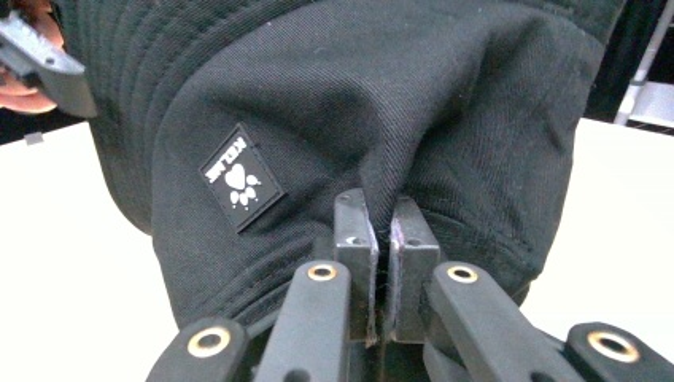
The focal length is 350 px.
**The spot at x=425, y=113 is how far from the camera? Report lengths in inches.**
3.7

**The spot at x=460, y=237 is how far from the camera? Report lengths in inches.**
3.9

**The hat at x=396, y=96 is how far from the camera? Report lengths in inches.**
3.7

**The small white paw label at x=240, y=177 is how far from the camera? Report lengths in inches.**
4.4

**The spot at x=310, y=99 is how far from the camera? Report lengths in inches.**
3.9

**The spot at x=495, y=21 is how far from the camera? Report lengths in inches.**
4.4

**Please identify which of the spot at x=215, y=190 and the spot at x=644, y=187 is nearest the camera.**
spot at x=215, y=190

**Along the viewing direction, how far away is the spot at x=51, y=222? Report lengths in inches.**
13.1

